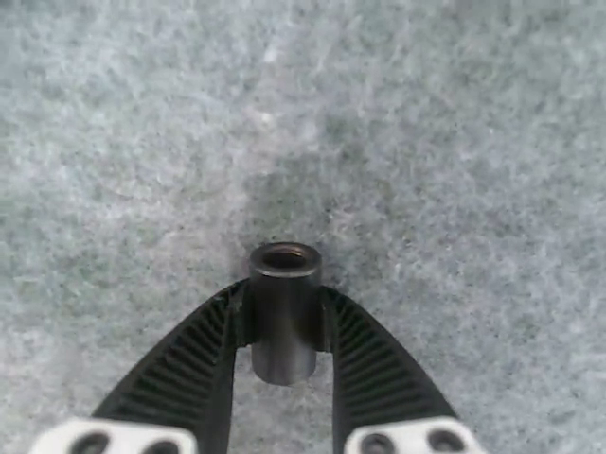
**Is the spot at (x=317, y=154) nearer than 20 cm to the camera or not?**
Yes

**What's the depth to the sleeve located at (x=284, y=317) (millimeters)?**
Approx. 107 mm

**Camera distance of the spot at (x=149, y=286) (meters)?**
Approx. 0.121 m

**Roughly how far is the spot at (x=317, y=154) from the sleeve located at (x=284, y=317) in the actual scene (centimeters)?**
Approx. 4.3 cm

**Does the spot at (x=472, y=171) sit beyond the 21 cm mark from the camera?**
No

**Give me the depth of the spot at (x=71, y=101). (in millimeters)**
Approx. 109 mm

